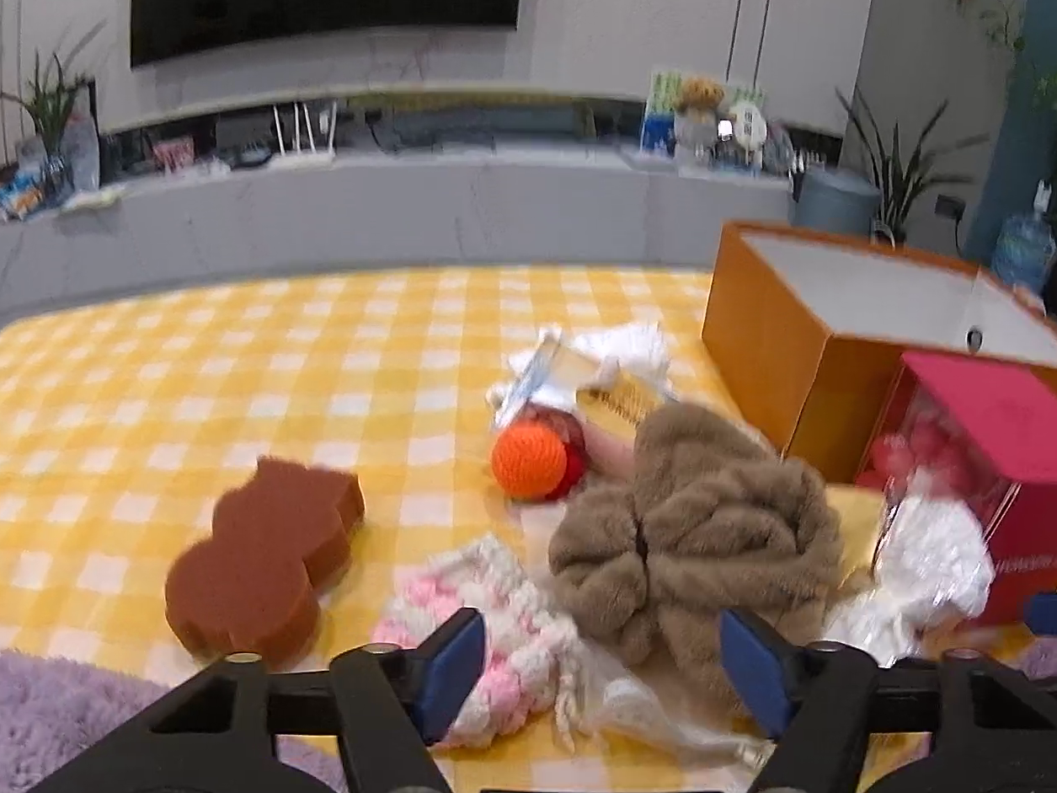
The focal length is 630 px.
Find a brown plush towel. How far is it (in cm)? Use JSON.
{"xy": [692, 523], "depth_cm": 25.8}
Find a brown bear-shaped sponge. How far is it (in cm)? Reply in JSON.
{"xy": [263, 549], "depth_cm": 26.5}
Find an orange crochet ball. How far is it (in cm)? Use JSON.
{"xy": [532, 456], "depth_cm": 34.0}
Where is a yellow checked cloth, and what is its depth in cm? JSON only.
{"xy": [178, 380], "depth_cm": 41.8}
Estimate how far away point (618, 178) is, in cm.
164.1
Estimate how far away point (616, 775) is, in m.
0.24
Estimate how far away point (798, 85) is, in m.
1.75
